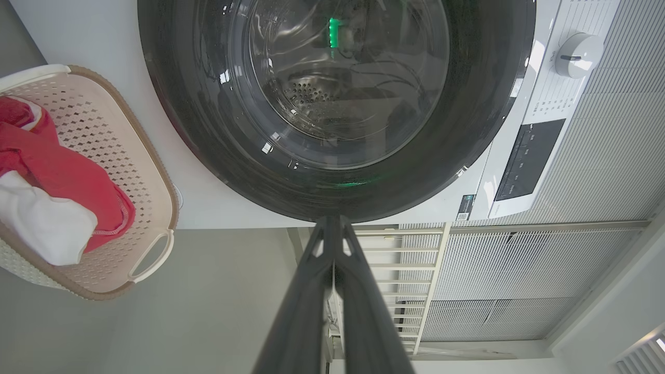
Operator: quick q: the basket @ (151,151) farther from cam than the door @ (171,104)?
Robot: yes
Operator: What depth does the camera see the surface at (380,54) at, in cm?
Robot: 36.3 centimetres
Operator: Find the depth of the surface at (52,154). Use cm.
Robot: 29.8 centimetres
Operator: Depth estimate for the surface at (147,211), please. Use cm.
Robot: 44.4 centimetres
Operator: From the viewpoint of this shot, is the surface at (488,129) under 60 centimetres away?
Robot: yes
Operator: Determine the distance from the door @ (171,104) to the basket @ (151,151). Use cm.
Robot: 11.7 centimetres
